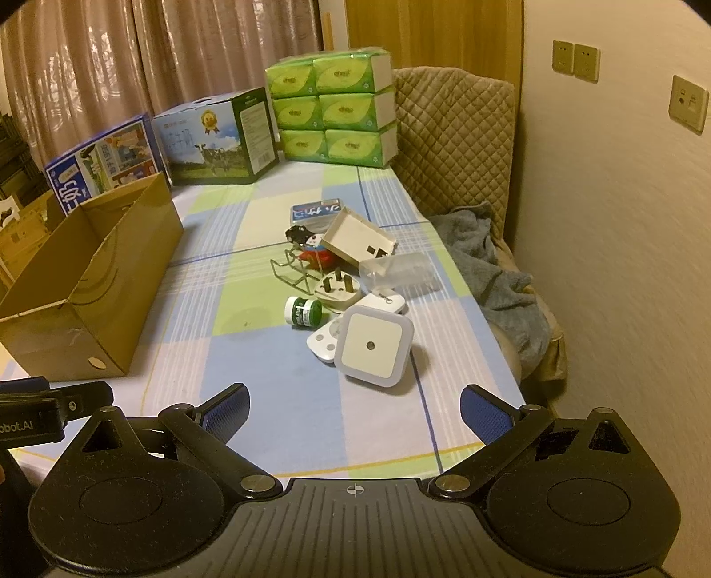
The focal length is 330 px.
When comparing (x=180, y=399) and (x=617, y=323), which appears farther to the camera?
(x=617, y=323)

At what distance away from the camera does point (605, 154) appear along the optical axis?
0.532 m

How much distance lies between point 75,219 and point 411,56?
2.813 ft

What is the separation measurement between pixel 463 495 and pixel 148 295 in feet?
1.600

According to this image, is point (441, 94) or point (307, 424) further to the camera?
point (441, 94)

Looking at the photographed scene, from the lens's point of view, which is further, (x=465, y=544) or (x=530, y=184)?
(x=530, y=184)

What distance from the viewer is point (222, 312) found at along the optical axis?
0.401 m

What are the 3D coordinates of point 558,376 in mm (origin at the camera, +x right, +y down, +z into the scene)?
(558, 188, 776)

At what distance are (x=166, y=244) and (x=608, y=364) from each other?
1.007m

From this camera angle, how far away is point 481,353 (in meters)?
0.320

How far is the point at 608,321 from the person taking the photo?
0.644 meters

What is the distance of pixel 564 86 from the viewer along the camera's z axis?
0.567 metres

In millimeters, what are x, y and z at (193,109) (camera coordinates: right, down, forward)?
(-349, -428, 564)

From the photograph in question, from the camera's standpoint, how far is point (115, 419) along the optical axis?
69mm

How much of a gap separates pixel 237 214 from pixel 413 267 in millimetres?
378

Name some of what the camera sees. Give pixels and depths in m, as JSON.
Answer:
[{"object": "red toy", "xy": [317, 254], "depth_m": 0.409}, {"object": "grey cloth", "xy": [498, 276], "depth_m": 0.753}, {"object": "blue tin", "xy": [317, 212], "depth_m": 0.492}, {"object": "white plug", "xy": [338, 287], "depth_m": 0.383}, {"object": "quilted chair", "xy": [453, 134], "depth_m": 0.772}, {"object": "white remote", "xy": [325, 340], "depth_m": 0.333}]

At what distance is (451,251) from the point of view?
75.1 cm

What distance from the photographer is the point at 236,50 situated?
3.753 ft
